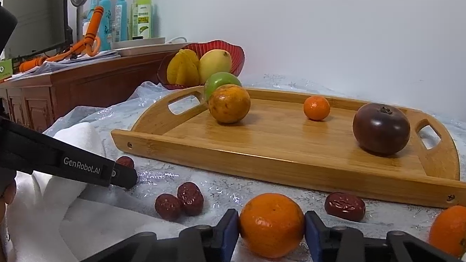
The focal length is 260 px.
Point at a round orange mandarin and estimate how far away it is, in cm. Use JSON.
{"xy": [271, 224], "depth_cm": 12.7}
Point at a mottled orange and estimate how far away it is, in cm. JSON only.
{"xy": [229, 103], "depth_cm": 30.8}
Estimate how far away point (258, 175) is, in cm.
22.5
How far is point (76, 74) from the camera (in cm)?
39.7
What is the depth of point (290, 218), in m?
0.131
